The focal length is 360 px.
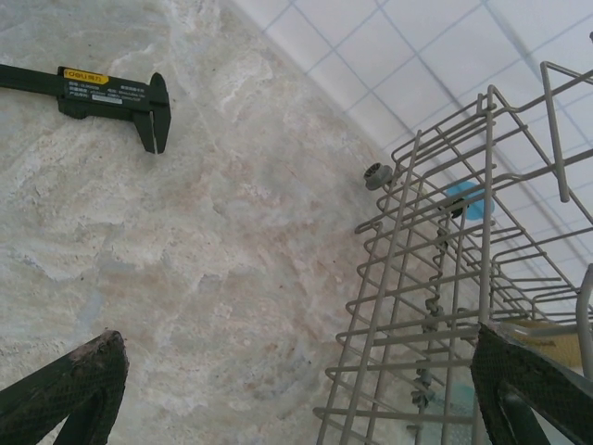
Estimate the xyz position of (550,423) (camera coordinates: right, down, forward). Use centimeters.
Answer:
(4.8, 3.8, 6.8)

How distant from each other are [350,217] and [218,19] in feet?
0.86

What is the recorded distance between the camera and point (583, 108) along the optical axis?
413mm

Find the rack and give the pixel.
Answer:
(445, 307)

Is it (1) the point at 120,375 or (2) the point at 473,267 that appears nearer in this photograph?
(1) the point at 120,375

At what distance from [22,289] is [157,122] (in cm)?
14.7

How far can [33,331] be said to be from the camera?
0.20 meters

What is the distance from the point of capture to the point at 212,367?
0.26 metres

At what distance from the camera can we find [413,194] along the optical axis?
509 millimetres

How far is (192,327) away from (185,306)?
0.052 ft

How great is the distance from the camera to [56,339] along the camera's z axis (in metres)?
0.21

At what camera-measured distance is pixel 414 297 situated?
43.1cm

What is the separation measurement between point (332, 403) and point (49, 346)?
0.21 meters

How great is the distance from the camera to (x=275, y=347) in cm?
29.5

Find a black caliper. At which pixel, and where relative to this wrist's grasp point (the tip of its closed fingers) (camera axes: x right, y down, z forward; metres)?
(103, 93), offset (-0.141, -0.128, 0.166)

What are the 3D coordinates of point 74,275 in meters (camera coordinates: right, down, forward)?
(-0.138, 0.032, 0.226)

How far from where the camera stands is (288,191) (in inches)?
14.39

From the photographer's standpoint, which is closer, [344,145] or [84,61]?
[84,61]
